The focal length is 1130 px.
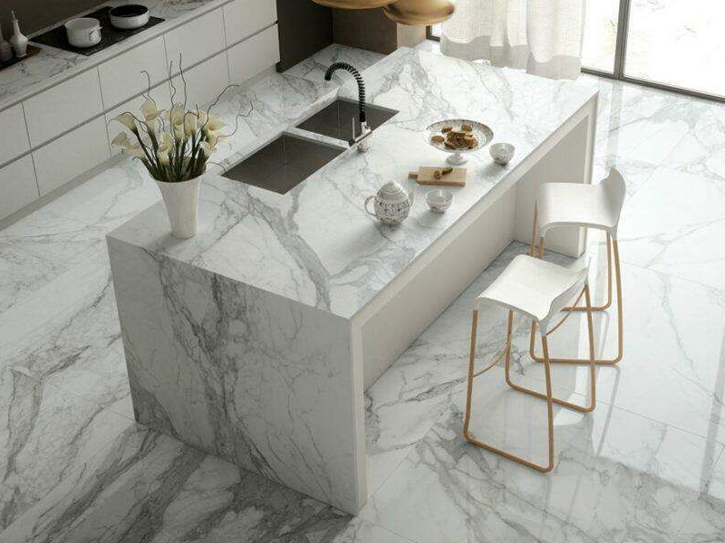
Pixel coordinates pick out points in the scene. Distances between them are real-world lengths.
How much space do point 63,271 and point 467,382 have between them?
207 cm

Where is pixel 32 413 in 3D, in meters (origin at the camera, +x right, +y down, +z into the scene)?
(-1.32, 0.57, 4.61)

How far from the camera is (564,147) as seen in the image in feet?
17.1

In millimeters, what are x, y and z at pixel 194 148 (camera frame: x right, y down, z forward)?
(-562, -412, 3829)

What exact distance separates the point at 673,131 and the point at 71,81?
134 inches

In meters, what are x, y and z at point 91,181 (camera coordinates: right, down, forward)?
(-1.47, -0.49, 6.21)

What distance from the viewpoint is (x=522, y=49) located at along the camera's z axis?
7.23m

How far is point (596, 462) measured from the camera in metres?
4.25

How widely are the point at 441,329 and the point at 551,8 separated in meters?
2.78

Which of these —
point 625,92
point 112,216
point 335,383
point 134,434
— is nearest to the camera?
point 335,383

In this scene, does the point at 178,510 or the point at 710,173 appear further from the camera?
the point at 710,173

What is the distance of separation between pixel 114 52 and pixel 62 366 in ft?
6.52

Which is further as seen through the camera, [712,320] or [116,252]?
[712,320]

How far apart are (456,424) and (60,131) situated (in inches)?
107

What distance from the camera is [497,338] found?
16.3 feet

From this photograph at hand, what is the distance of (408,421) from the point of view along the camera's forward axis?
14.8 feet

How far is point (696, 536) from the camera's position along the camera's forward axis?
12.8 ft

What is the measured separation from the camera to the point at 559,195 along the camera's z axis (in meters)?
4.68

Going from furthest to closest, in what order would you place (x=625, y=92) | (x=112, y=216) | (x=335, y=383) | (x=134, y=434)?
(x=625, y=92), (x=112, y=216), (x=134, y=434), (x=335, y=383)

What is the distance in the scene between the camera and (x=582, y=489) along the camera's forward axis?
4125 millimetres

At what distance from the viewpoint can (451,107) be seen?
492cm

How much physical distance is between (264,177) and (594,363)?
5.17 ft
